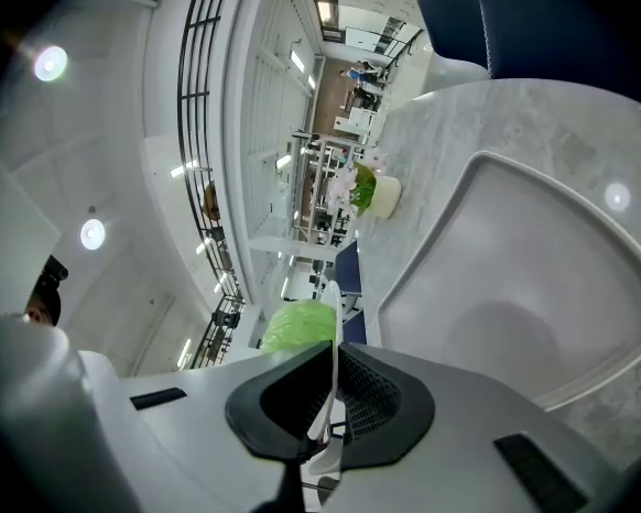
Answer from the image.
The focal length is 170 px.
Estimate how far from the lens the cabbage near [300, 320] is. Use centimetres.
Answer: about 12.3 centimetres
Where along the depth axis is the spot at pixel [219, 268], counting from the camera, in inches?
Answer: about 166.3 inches
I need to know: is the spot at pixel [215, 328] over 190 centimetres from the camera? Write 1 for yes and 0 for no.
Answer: 1
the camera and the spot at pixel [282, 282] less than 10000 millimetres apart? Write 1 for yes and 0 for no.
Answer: 1
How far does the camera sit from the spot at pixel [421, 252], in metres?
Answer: about 0.257 metres
